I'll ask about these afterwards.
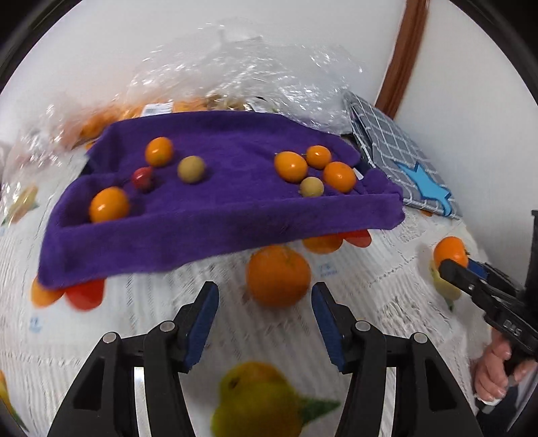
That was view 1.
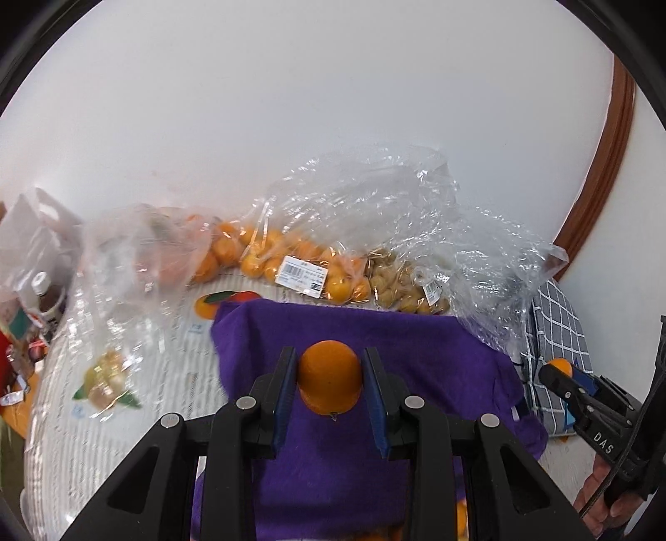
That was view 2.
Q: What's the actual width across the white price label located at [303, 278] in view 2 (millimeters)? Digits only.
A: 40
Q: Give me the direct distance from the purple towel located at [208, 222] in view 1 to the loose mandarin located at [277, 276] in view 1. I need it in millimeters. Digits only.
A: 54
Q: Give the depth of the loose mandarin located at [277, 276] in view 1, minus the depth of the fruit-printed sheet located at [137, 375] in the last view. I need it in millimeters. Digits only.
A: -72
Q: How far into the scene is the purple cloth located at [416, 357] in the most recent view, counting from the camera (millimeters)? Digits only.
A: 282
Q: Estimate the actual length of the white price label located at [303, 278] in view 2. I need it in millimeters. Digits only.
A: 59
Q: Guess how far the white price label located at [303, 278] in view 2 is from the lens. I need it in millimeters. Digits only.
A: 307
